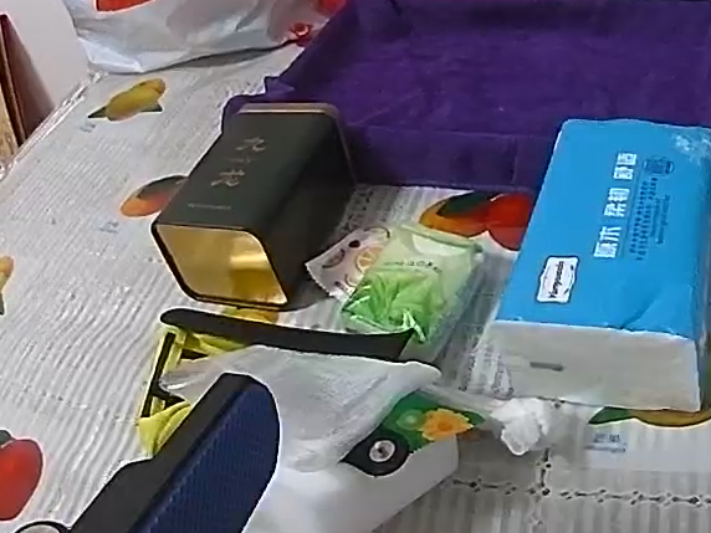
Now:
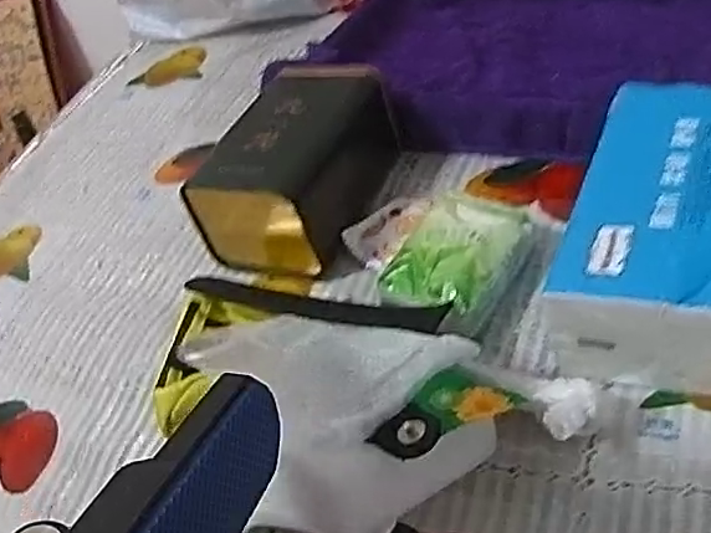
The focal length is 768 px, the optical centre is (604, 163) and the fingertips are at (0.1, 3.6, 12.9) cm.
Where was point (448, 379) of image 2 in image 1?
[412, 402]
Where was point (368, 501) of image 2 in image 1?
[344, 515]
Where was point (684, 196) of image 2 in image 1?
[625, 227]
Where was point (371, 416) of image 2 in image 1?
[344, 438]
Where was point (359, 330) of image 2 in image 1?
[327, 358]
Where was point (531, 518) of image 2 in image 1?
[492, 528]
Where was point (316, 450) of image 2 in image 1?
[295, 469]
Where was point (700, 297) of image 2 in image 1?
[641, 321]
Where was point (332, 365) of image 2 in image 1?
[304, 392]
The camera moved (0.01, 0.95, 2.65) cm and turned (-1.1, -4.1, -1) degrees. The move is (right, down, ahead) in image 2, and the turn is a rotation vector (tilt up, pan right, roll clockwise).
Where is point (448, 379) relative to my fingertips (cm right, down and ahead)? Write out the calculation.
In image 1: (412, 402)
Lens distortion: too large to triangulate
Estimated depth ≈ 26.8 cm
Right of the camera ≈ -5.7 cm
Down from the camera ≈ 7.9 cm
From the fingertips = (right, down, depth) - fingertips = (-5.7, 7.9, 26.8) - (0.1, 3.6, 12.9) = (-5.8, 4.3, 13.9) cm
Between the fingers? no
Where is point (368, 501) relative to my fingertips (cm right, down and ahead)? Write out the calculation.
In image 1: (344, 515)
Lens distortion: too large to triangulate
Estimated depth ≈ 23.9 cm
Right of the camera ≈ -8.2 cm
Down from the camera ≈ 11.7 cm
From the fingertips = (right, down, depth) - fingertips = (-8.2, 11.7, 23.9) - (0.1, 3.6, 12.9) = (-8.3, 8.1, 11.0) cm
Between the fingers? no
